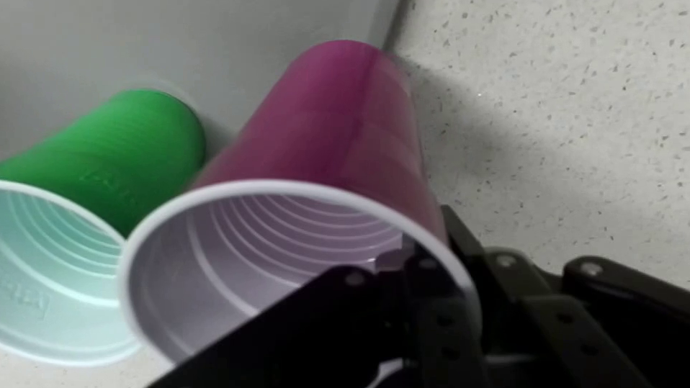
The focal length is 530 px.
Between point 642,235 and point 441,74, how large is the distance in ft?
0.508

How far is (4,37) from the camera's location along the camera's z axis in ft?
0.872

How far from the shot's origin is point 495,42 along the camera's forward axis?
25.2 cm

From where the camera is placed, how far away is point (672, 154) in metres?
0.277

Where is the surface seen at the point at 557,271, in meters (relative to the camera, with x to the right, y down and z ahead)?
(0.130, 0.047, 0.326)

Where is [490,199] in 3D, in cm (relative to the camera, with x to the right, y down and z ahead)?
(8.3, 0.3, 30.1)

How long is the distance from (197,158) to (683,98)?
246 mm

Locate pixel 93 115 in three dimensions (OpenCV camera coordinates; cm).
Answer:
(-11.8, -3.7, 24.5)

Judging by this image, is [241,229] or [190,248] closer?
[190,248]

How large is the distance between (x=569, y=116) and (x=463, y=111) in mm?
53

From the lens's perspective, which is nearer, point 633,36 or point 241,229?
point 241,229

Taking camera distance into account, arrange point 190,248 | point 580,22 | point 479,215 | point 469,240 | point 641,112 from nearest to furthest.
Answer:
point 469,240
point 190,248
point 580,22
point 641,112
point 479,215

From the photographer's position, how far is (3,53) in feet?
0.889

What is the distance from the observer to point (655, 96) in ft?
0.856

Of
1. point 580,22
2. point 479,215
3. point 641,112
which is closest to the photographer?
point 580,22

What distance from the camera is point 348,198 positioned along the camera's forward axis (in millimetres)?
111

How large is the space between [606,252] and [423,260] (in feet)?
0.772

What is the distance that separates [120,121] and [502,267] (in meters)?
0.184

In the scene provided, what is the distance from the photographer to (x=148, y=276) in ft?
0.470

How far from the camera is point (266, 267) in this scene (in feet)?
0.622

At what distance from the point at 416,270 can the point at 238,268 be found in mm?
82

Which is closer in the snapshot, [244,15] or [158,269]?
[158,269]

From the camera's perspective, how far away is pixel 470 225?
0.312 meters
